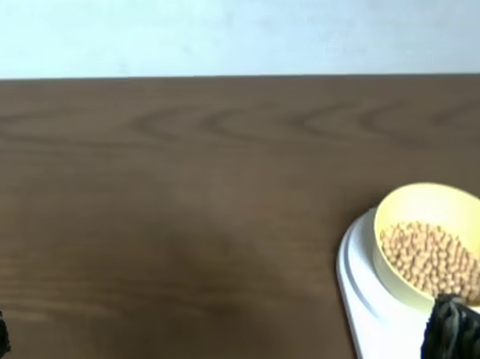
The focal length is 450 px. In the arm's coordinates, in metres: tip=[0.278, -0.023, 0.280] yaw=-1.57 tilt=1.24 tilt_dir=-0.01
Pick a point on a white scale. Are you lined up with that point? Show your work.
White scale: pixel (387, 325)
Spot straight below the gripper: below the picture
Error right in the picture ~ 0.150 m
Error up in the picture ~ 0.127 m
Picture right, in the arm's axes = (cos(yaw), sin(yaw)) = (cos(-1.57), sin(-1.57)) = (0.001, -1.000)
Picture up, in the arm's axes = (-sin(yaw), cos(yaw)) = (1.000, 0.001)
Move = error right * picture right + error up * picture up = 0.150 * (0.001, -1.000) + 0.127 * (1.000, 0.001) = (0.127, -0.150) m
Goal = tip + move = (0.278, -0.023) + (0.127, -0.150) = (0.405, -0.173) m
Length of the move = sqrt(0.127**2 + (-0.150)**2) = 0.197 m
Lined up (within 0.02 m)? 0.197 >= 0.02, so no
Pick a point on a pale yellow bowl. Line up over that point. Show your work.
Pale yellow bowl: pixel (432, 203)
Spot straight below the gripper: below the picture
Error right in the picture ~ 0.203 m
Error up in the picture ~ 0.224 m
Picture right, in the arm's axes = (cos(yaw), sin(yaw)) = (cos(-1.57), sin(-1.57)) = (0.001, -1.000)
Picture up, in the arm's axes = (-sin(yaw), cos(yaw)) = (1.000, 0.001)
Move = error right * picture right + error up * picture up = 0.203 * (0.001, -1.000) + 0.224 * (1.000, 0.001) = (0.224, -0.203) m
Goal = tip + move = (0.278, -0.023) + (0.224, -0.203) = (0.502, -0.226) m
Length of the move = sqrt(0.224**2 + (-0.203)**2) = 0.302 m
Lined up before the move (within 0.02 m)? 0.302 >= 0.02, so no
